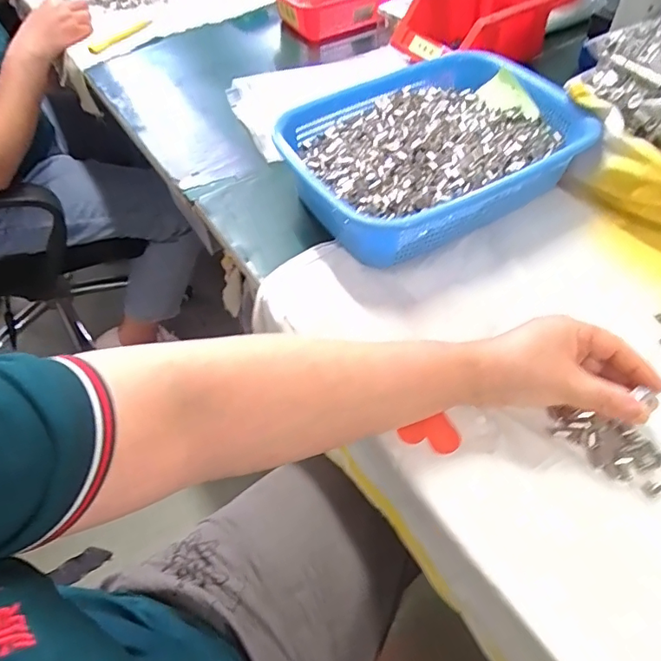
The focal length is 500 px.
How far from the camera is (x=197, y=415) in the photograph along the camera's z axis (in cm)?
27.4

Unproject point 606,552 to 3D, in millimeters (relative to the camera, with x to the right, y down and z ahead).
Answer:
(176, 141, 321)

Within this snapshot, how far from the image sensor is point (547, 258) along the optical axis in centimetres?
46.5

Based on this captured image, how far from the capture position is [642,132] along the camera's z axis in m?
0.461

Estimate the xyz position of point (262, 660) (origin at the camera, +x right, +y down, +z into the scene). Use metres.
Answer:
(-0.053, 0.258, 0.394)

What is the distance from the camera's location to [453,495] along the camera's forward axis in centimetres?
34.5

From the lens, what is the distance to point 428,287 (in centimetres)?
45.2

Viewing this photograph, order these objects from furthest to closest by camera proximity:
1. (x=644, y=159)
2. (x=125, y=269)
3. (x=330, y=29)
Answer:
(x=125, y=269), (x=330, y=29), (x=644, y=159)

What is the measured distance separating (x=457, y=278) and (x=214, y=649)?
0.359 meters

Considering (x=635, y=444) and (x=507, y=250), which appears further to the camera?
(x=507, y=250)

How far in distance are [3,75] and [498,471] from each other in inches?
34.60

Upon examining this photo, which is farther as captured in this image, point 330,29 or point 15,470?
point 330,29

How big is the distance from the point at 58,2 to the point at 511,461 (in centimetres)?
89.9

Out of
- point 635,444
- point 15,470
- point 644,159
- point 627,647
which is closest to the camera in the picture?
point 15,470

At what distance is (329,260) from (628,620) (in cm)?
34.6

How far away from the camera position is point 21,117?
0.811m

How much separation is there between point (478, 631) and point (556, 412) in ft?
0.566

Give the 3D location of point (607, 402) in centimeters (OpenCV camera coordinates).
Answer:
(17.5, 4.6, 31.9)

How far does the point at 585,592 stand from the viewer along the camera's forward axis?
309 mm

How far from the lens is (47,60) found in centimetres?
80.1

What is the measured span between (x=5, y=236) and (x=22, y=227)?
0.137 feet

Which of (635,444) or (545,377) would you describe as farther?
(635,444)

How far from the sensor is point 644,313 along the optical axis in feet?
1.398
